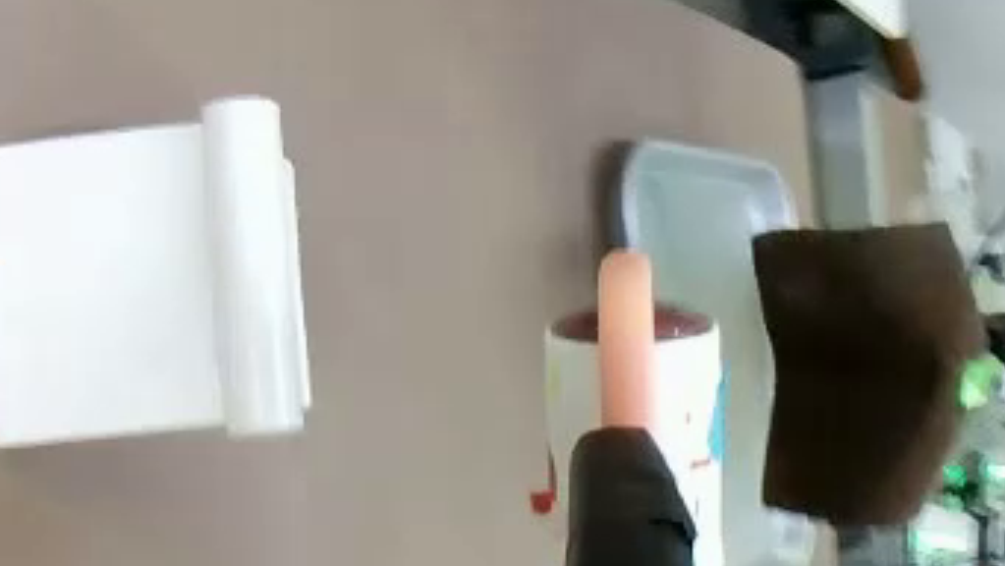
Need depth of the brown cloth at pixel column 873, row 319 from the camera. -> It's about 0.539 meters away.
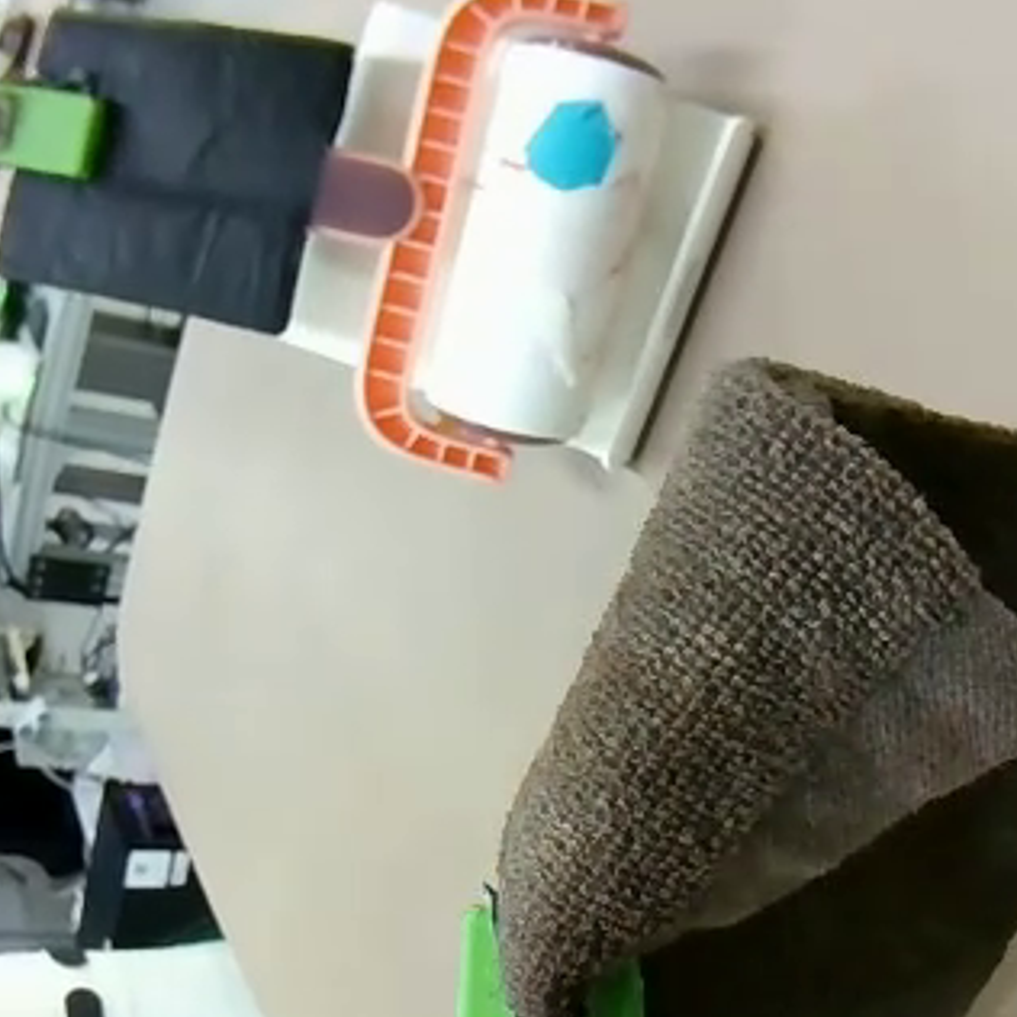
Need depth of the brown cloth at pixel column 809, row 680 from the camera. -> It's about 0.117 meters away.
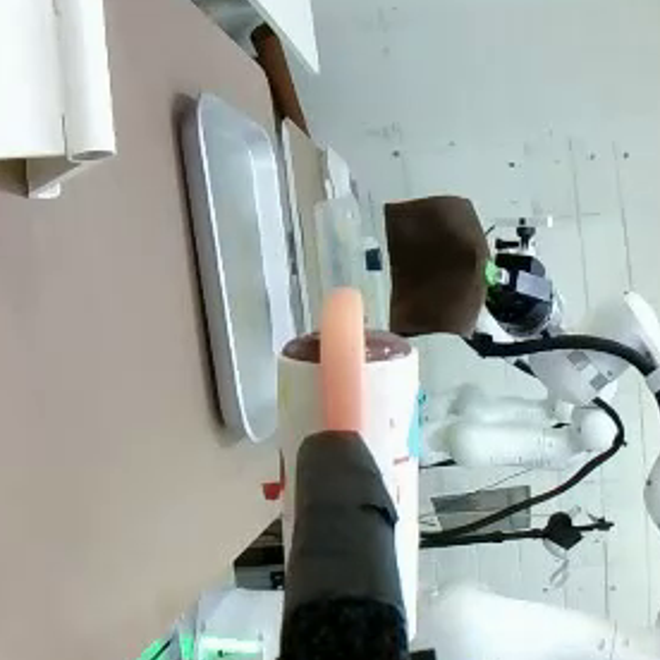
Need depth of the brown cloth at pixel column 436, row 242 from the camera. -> It's about 0.937 meters away.
